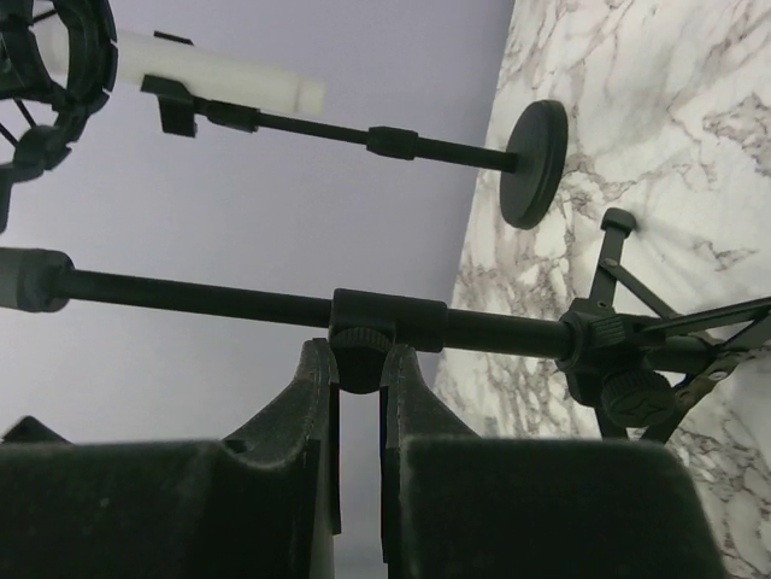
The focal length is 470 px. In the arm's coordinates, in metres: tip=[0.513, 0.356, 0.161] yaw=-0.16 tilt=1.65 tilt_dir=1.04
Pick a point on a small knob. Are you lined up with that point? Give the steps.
Small knob: pixel (639, 397)
Where the gripper would land if it went straight down: (614, 393)
Error right in the picture ≈ 0.002 m
Error up in the picture ≈ -0.004 m
Picture right, in the arm's axes = (cos(yaw), sin(yaw)) = (cos(-0.16), sin(-0.16)) = (0.987, -0.159)
Picture up, in the arm's axes = (-sin(yaw), cos(yaw)) = (0.159, 0.987)
Move = error right × picture right + error up × picture up = 0.002 × (0.987, -0.159) + (-0.004) × (0.159, 0.987) = (0.001, -0.004) m
Goal = tip + move = (0.513, 0.356) + (0.001, -0.004) = (0.514, 0.352) m
Length of the move = √(0.001² + (-0.004)²) = 0.004 m
Lined up (within 0.02 m)? 0.004 < 0.02, so yes
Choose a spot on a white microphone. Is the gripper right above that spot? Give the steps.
White microphone: pixel (215, 77)
Where the gripper would land if it went straight down: (614, 393)
Error right in the picture ≈ 0.041 m (as if seen from straight overhead; perspective puts the point's pixel left of the landing spot)
Error up in the picture ≈ 0.240 m
Picture right, in the arm's axes = (cos(yaw), sin(yaw)) = (cos(-0.16), sin(-0.16)) = (0.987, -0.159)
Picture up, in the arm's axes = (-sin(yaw), cos(yaw)) = (0.159, 0.987)
Move = error right × picture right + error up × picture up = 0.041 × (0.987, -0.159) + 0.240 × (0.159, 0.987) = (0.079, 0.230) m
Goal = tip + move = (0.513, 0.356) + (0.079, 0.230) = (0.592, 0.586) m
Length of the move = √(0.079² + 0.230²) = 0.243 m
Lined up (within 0.02 m)? 0.243 ≥ 0.02, so no
